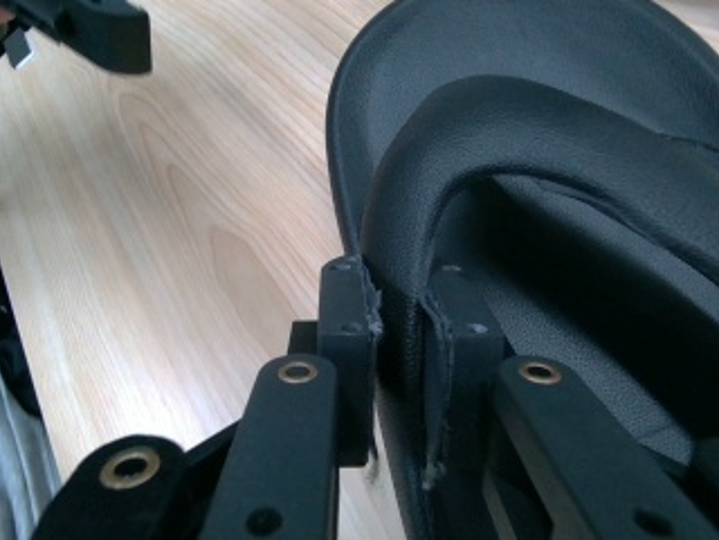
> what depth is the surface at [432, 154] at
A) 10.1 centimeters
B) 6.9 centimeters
A) 10.1 centimeters
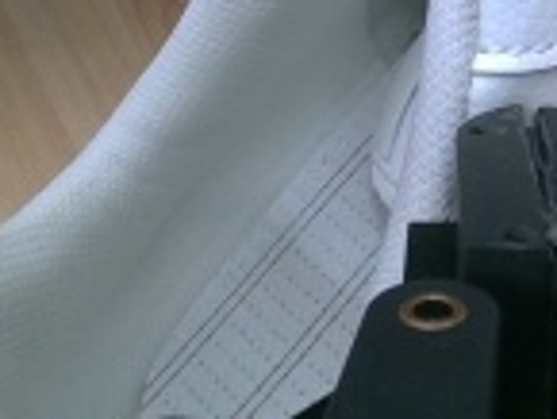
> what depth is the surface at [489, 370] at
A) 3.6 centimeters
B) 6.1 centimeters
B) 6.1 centimeters
